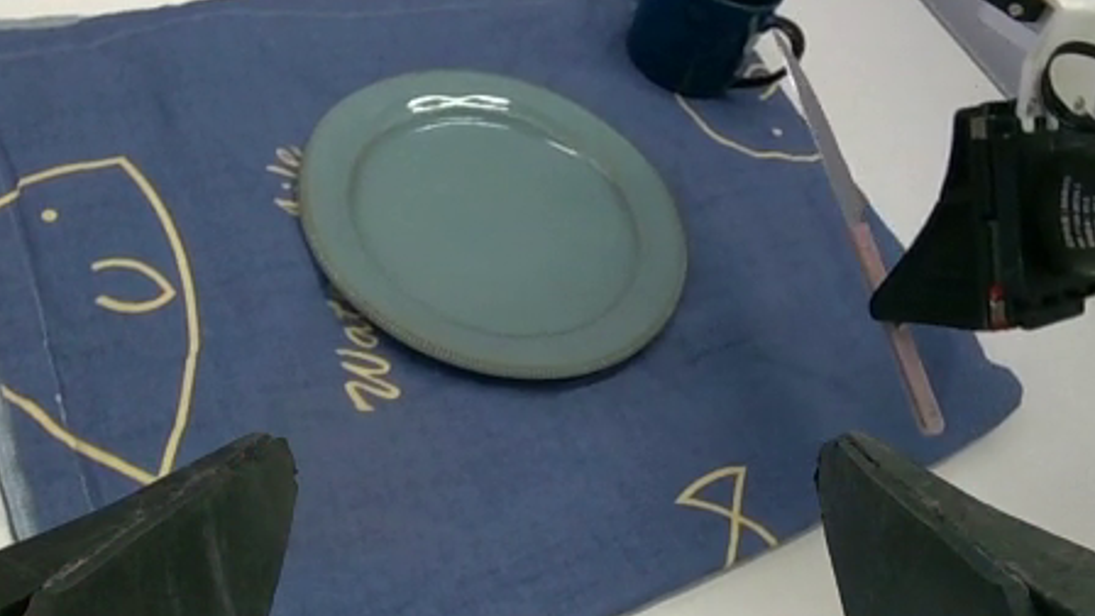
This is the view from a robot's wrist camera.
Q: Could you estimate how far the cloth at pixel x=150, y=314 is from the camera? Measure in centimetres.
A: roughly 43.2 cm
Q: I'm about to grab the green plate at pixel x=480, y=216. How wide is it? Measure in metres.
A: roughly 0.215 m
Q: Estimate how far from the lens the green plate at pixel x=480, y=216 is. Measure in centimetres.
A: roughly 53.2 cm
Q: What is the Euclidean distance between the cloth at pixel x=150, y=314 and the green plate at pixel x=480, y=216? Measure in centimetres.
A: roughly 18.0 cm
